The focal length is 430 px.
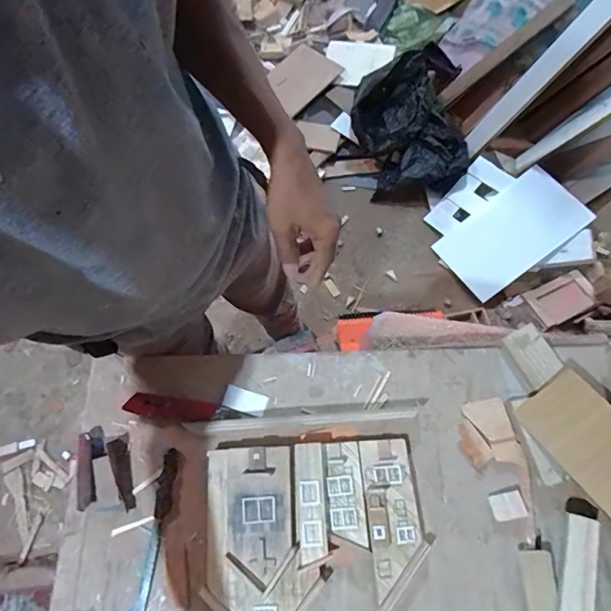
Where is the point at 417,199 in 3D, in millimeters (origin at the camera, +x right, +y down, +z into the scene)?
(414, -394, 1596)

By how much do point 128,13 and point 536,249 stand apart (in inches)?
59.02

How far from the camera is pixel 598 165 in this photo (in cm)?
157.4

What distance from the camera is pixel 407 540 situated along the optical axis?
1.822 feet

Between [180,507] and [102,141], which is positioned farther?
[180,507]

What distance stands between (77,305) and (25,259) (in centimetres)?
8.3

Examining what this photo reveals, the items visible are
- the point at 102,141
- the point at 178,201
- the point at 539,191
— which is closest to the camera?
the point at 102,141

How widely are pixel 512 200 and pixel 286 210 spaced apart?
133.5cm

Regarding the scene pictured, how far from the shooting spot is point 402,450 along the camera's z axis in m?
0.60

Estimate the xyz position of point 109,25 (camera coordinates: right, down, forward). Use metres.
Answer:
(-0.099, -0.141, 0.216)

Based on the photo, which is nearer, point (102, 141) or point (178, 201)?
point (102, 141)

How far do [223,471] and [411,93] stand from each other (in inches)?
60.14

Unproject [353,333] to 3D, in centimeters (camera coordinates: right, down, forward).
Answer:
(15.4, 8.9, 139.0)

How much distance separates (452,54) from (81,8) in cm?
191.6

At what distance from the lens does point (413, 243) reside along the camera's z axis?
1550 millimetres

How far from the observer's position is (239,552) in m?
0.54

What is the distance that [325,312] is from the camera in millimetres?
1468

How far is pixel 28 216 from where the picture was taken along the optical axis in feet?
0.74

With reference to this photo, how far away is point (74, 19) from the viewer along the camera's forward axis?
0.657 feet

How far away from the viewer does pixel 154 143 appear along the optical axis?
28.1 cm

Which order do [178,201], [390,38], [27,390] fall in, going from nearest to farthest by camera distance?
1. [178,201]
2. [27,390]
3. [390,38]

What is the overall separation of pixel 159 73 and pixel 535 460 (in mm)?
627

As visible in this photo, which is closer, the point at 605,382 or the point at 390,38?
the point at 605,382
